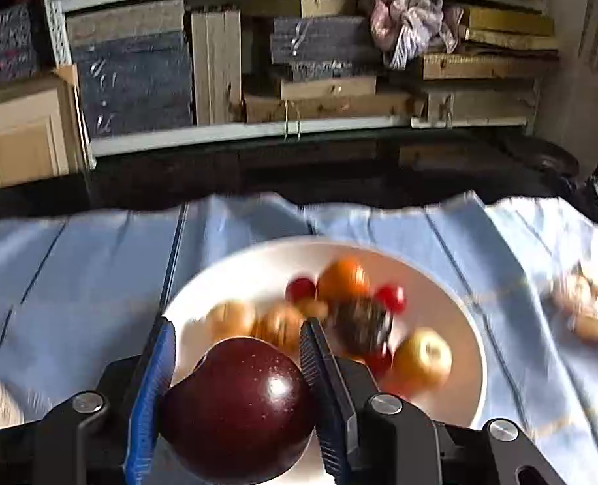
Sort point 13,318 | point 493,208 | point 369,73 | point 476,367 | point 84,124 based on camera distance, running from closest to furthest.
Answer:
point 476,367 → point 13,318 → point 493,208 → point 84,124 → point 369,73

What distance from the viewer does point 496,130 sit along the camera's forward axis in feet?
4.95

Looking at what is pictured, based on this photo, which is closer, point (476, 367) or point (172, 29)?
point (476, 367)

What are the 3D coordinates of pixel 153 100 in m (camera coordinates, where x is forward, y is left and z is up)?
(1.221, 0.479, 0.479)

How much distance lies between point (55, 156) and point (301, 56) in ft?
2.88

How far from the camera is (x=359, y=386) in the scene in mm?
89

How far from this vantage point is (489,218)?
1.521 ft

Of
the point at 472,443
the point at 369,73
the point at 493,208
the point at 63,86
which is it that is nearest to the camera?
the point at 472,443

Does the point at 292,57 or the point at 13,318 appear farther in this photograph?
the point at 292,57

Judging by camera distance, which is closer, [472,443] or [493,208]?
[472,443]

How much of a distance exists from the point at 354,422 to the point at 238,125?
135.0cm

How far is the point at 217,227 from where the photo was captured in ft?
1.52

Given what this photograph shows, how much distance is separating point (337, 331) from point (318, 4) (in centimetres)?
125.5

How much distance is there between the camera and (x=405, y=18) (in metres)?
1.17

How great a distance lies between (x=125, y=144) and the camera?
1.27 metres

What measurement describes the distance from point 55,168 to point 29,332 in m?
1.01

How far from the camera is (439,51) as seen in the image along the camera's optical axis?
122.5 centimetres

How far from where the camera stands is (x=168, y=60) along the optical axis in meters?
1.16

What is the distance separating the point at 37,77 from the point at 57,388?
115.9cm

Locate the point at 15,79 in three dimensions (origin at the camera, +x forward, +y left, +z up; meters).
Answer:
(1.052, 0.965, 0.568)

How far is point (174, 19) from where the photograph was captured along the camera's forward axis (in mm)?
1090

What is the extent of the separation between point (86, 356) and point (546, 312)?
44.6 cm

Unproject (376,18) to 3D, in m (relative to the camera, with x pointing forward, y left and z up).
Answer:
(1.200, -0.288, 0.751)
